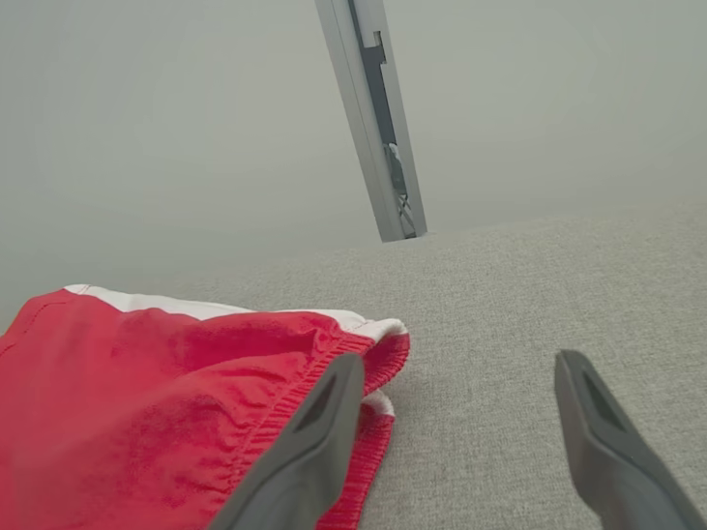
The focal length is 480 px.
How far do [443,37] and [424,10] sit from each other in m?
0.04

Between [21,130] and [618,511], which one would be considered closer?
[618,511]

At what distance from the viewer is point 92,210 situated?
0.74 m

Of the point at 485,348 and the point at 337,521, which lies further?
the point at 485,348

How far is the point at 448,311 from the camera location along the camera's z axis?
27.1cm

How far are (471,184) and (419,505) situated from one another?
560 millimetres

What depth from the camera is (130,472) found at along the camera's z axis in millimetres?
175

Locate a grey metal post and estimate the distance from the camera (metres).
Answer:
(366, 93), 0.637 metres

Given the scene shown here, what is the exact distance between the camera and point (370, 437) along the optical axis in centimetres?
18.8

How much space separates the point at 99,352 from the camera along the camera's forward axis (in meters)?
0.28

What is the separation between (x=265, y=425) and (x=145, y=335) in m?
0.13

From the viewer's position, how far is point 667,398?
0.560ft

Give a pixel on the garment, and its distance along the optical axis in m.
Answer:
(123, 441), 0.178 m

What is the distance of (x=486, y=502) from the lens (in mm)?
155

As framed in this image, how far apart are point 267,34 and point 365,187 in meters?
0.21

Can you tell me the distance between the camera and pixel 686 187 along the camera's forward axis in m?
0.61

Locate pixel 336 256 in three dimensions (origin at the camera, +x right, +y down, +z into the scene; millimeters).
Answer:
(-13, -6, 406)

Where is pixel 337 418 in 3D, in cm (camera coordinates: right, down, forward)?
(-0.3, 2.8, 8.7)

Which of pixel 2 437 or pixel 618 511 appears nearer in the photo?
pixel 618 511
